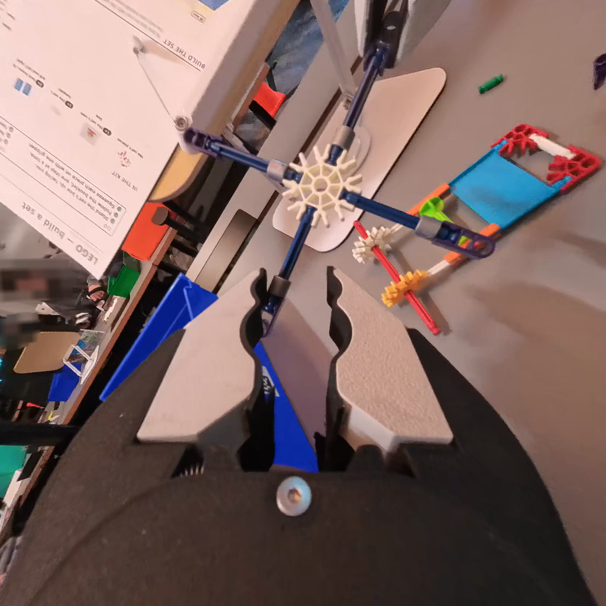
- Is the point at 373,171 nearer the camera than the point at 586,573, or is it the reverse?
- the point at 586,573
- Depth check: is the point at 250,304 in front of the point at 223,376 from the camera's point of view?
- no
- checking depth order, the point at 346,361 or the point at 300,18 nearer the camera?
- the point at 346,361
